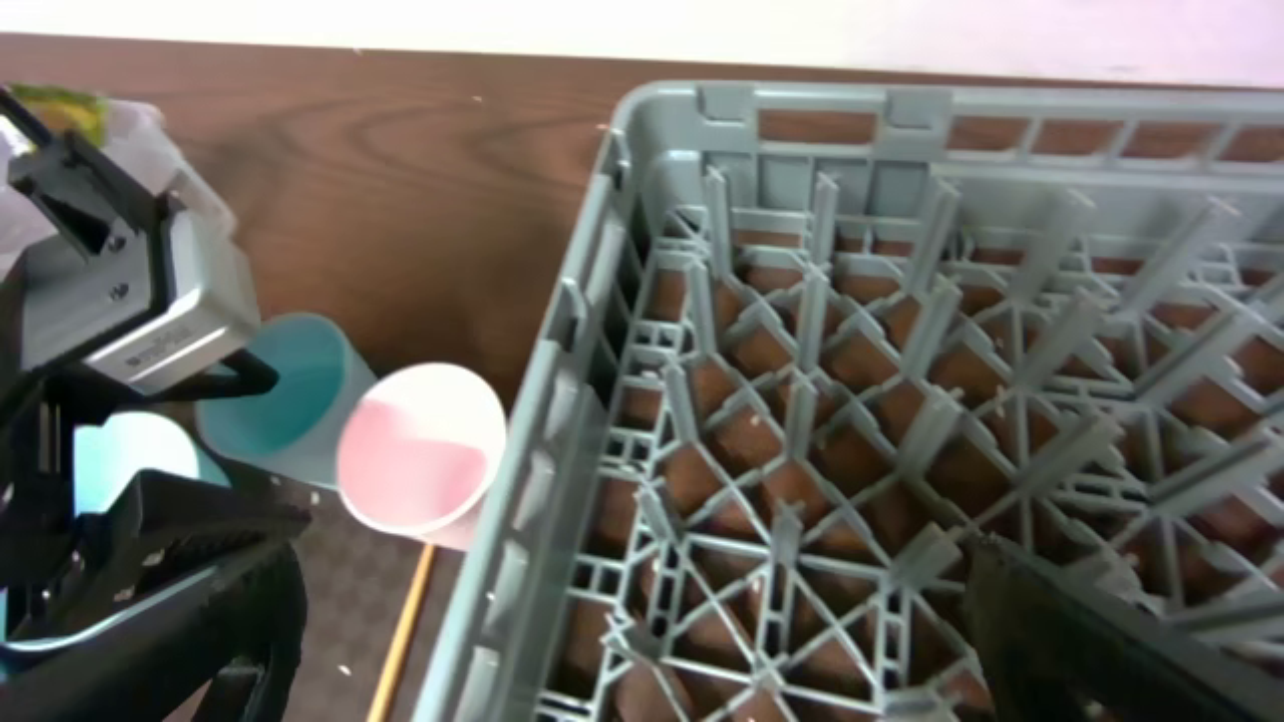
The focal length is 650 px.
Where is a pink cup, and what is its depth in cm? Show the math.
Location: (426, 432)
Edge pixels: (392, 532), (448, 365)
Apparent size = sqrt((448 - 392)**2 + (532 - 365)**2) = 176 px
True size ~ 7.4 cm
Distance = focal length * true size / apparent size = 650 * 7.4 / 176 = 27.3 cm
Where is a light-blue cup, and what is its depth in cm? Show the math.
Location: (273, 430)
Edge pixels: (258, 466), (313, 316)
Apparent size = sqrt((313 - 258)**2 + (466 - 316)**2) = 160 px
True size ~ 7.6 cm
Distance = focal length * true size / apparent size = 650 * 7.6 / 160 = 30.9 cm
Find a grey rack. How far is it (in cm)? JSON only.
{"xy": [1166, 269], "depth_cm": 30.4}
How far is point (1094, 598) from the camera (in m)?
0.074
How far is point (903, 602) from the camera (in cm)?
28.0
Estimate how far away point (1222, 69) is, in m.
0.398
